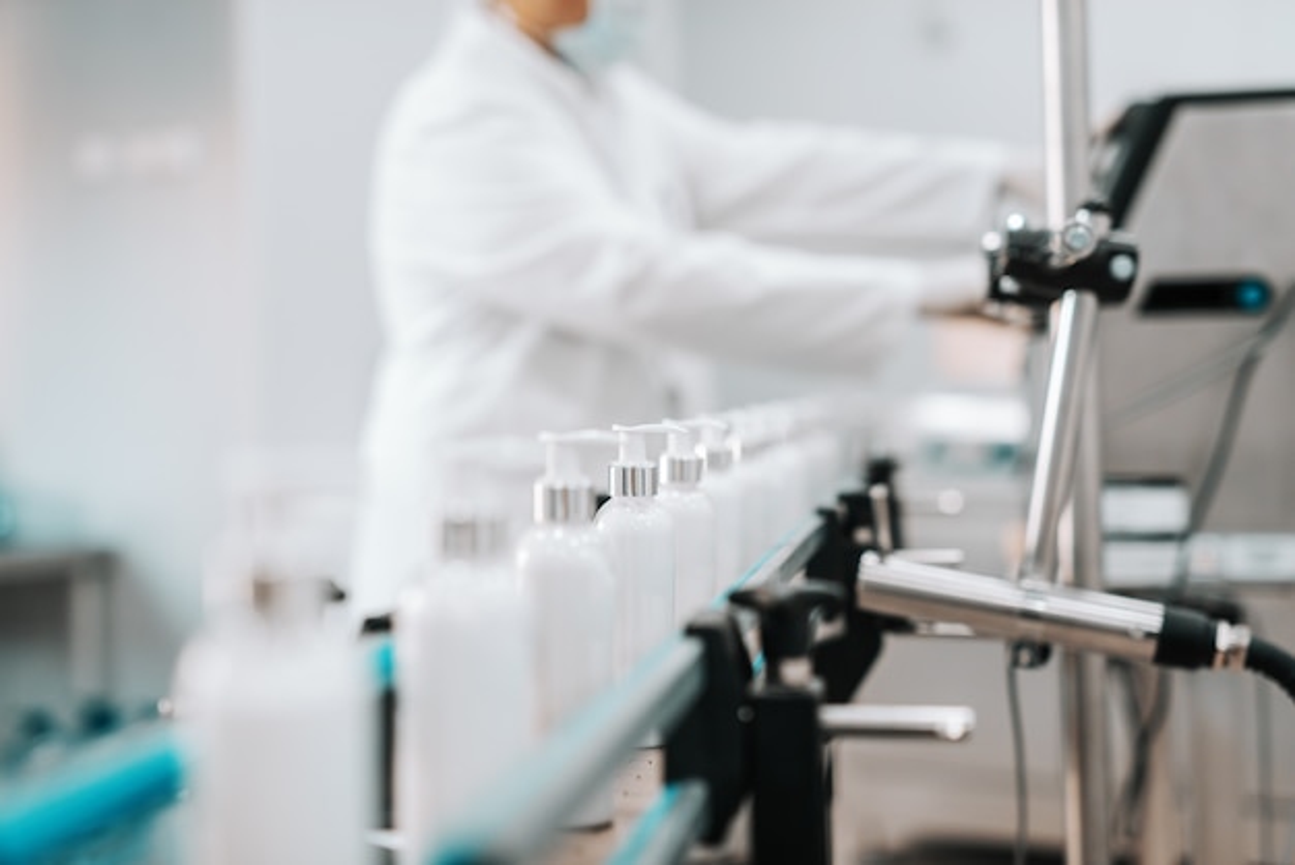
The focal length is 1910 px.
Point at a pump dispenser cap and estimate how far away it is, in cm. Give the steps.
Location: (567, 479)
Opposite edges: (557, 524), (580, 431)
Apparent size = sqrt((580 - 557)^2 + (524 - 431)^2) = 96 px
Actual size ≈ 4.3 cm
Distance from the camera = focal length * actual size / apparent size = 1910 * 4.3 / 96 = 85.6 cm
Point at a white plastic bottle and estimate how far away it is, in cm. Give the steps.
Location: (571, 597)
Opposite edges: (563, 435), (580, 824)
Apparent size = sqrt((580 - 563)^2 + (824 - 435)^2) = 389 px
Actual size ≈ 17.0 cm
Distance from the camera = focal length * actual size / apparent size = 1910 * 17.0 / 389 = 83.5 cm
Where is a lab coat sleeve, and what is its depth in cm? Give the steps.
Location: (627, 261)
Opposite edges: (387, 203), (905, 332)
Apparent size = sqrt((905 - 387)^2 + (332 - 203)^2) = 534 px
Actual size ≈ 56.4 cm
Distance from the camera = focal length * actual size / apparent size = 1910 * 56.4 / 534 = 201.7 cm
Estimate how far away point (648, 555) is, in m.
0.915
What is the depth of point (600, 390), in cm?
216.1
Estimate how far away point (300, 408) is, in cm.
275.1
